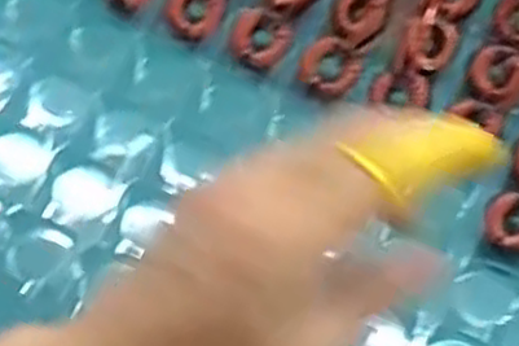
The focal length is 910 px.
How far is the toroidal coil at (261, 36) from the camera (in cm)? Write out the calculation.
Edges: (273, 13), (246, 67)
Physical span ≈ 2.7 cm
Apparent span = √((273 - 246)² + (67 - 13)²) = 60 px
Distance from the camera = focal length × physical span / apparent span = 910 × 2.7 / 60 = 41.0 cm
